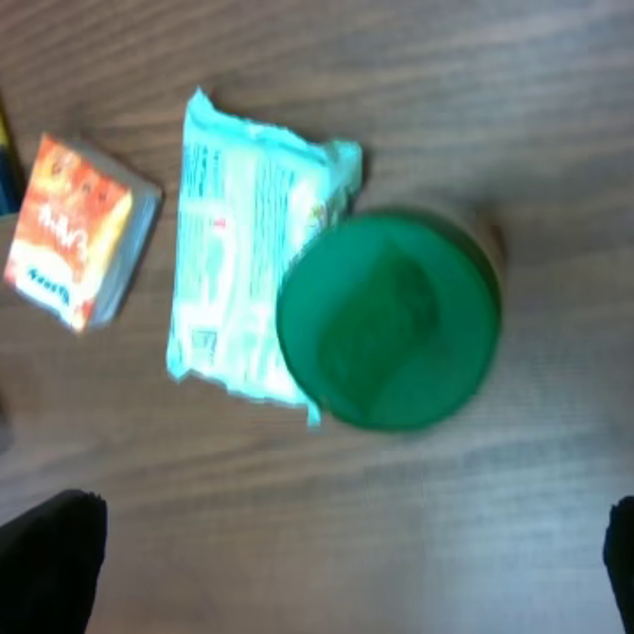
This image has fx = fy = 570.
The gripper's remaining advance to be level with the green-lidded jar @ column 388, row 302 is 7.7 centimetres.
